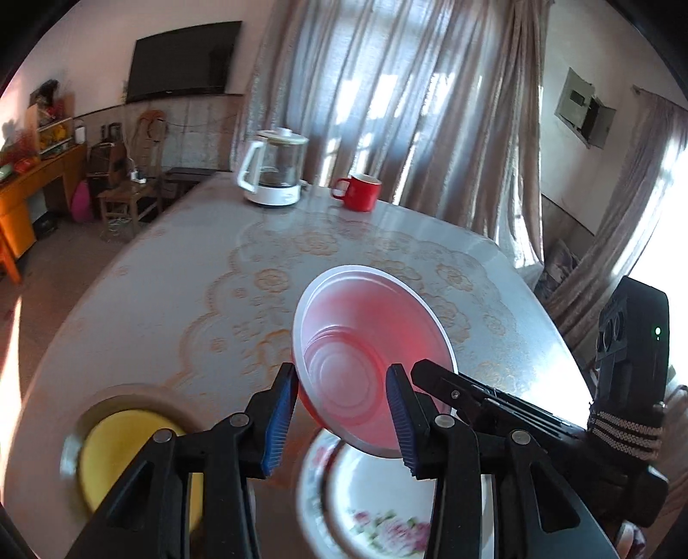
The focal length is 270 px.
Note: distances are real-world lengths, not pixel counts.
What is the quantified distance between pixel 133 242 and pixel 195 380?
321mm

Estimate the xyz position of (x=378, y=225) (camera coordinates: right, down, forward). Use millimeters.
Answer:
(90, -185, 631)

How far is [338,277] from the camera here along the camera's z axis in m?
0.157

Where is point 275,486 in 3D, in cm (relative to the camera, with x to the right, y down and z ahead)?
(-5.9, 16.6, 18.8)

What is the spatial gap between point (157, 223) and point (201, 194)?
16.9 centimetres

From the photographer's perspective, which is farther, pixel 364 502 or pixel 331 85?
pixel 331 85

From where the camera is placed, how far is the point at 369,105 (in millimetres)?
1321

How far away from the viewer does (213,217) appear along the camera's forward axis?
1.586 feet

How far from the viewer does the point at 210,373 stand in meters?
0.252

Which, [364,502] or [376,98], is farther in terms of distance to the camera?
[376,98]

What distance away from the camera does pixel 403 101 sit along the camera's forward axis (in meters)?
1.297

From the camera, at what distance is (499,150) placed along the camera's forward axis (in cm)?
129.8

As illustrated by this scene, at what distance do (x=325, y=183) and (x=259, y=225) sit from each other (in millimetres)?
1366

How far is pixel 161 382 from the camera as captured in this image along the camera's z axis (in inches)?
8.79

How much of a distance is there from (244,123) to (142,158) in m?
0.939

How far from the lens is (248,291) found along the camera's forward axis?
35.8cm

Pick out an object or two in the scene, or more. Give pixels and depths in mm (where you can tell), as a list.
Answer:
- yellow dish (121,447)
- red mug (358,191): 627 mm
- bowl (365,361): 178 mm
- white plate (373,495): 186 mm
- counter (172,301): 305 mm
- curtain (386,99): 1302 mm

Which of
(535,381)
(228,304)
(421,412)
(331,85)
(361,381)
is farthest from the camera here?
(331,85)
